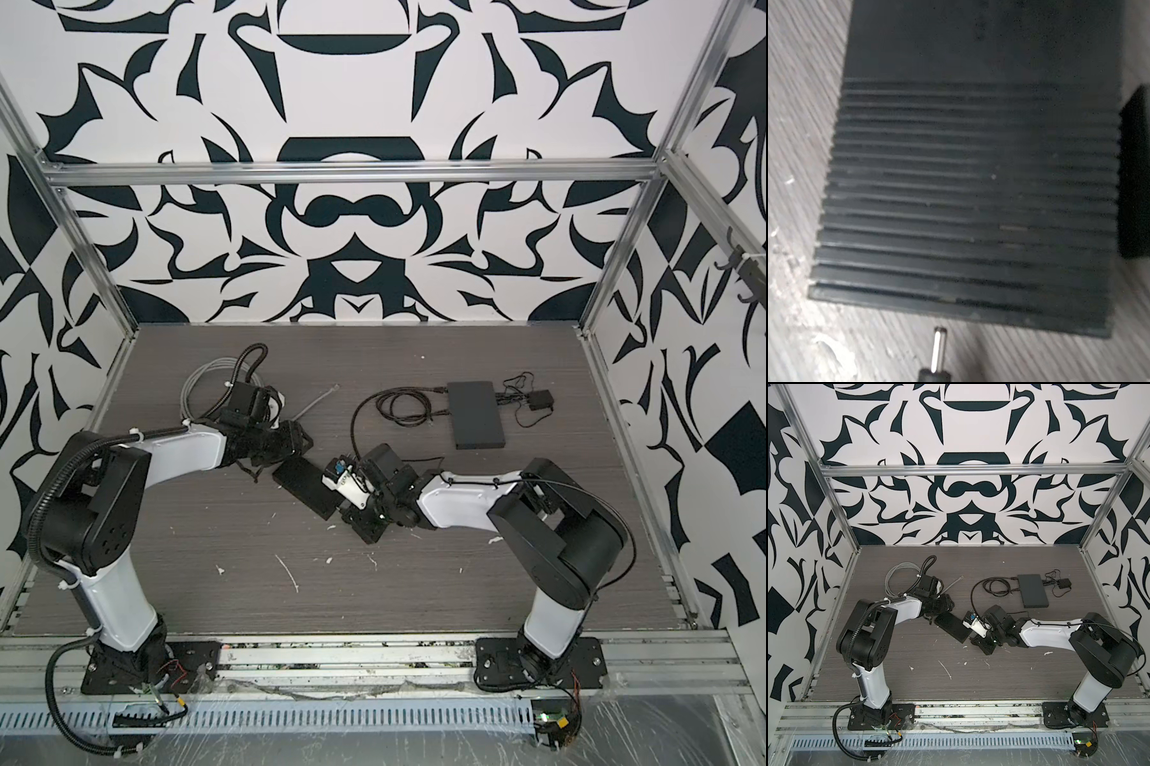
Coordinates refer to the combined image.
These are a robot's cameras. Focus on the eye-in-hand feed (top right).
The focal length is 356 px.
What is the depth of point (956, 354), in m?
0.10
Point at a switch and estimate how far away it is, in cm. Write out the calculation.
Location: (972, 198)
Endpoints: (837, 114), (1120, 131)
Size in the image = √((1120 − 837)² + (131 − 114)²) = 284 px
Physical size ≈ 6.8 cm
Depth = focal length × physical size ÷ size in the image = 356 × 6.8 ÷ 284 = 8.5 cm
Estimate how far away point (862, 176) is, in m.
0.09
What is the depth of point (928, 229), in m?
0.08
